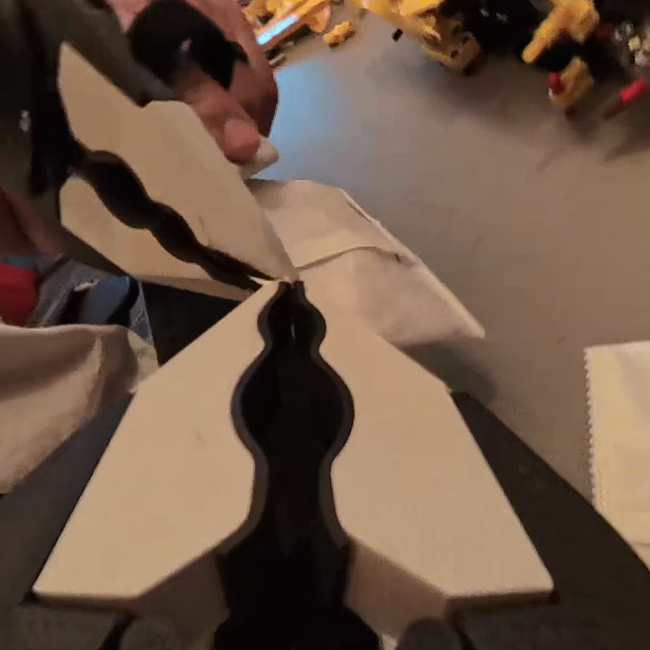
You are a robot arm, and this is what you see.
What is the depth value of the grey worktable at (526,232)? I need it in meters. Its depth is about 0.229 m.
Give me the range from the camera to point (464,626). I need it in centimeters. Around 6.0 cm.
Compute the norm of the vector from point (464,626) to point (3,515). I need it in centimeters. My estimate is 6.1 cm.
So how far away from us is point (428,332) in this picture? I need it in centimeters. Depth: 15.7 cm.
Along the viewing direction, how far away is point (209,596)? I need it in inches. The camera is 2.6 in from point (209,596).
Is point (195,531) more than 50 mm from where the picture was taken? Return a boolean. True
